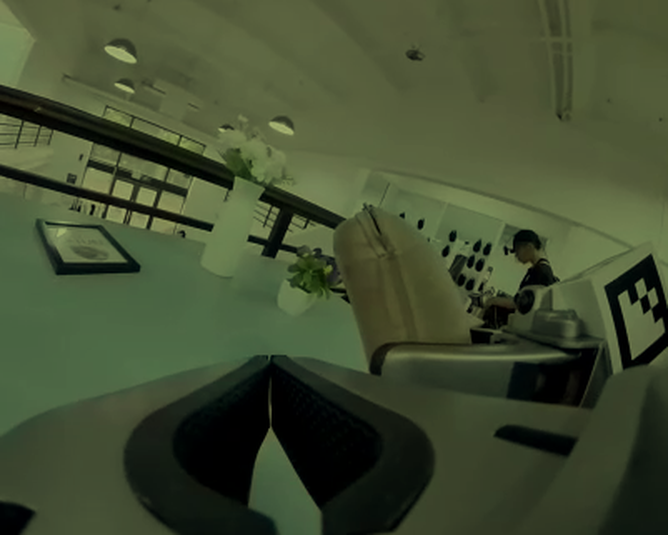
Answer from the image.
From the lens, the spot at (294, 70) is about 361.3 cm away.
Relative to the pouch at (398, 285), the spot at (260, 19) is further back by 236.5 cm.
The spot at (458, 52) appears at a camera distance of 250.6 cm.
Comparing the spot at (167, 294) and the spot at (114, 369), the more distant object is the spot at (167, 294).
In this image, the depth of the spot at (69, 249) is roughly 27.8 cm.
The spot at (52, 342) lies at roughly 15.7 cm from the camera.
